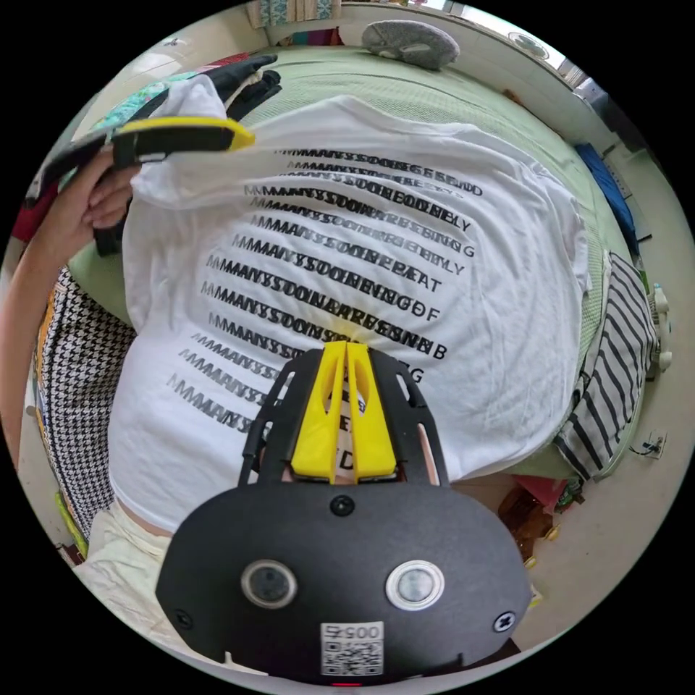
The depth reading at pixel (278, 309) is 5.8 inches.
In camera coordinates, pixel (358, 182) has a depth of 5.7 inches.
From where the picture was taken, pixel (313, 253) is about 5.6 inches away.
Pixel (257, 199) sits 5.7 inches from the camera.
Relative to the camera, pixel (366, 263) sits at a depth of 5.6 inches.
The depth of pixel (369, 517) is 1.6 inches.
